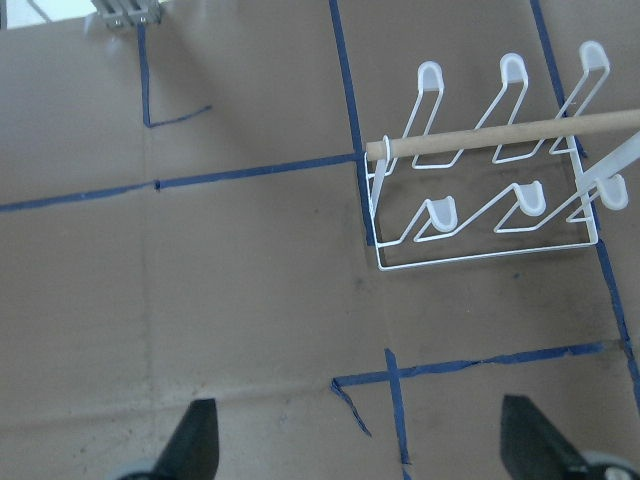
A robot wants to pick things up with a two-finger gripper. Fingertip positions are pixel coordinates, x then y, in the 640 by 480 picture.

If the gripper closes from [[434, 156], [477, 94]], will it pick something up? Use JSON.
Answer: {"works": false, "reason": "misses"}

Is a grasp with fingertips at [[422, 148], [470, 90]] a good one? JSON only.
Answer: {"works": false, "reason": "slips"}

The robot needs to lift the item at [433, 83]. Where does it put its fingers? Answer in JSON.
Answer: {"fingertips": [[400, 98], [451, 103]]}

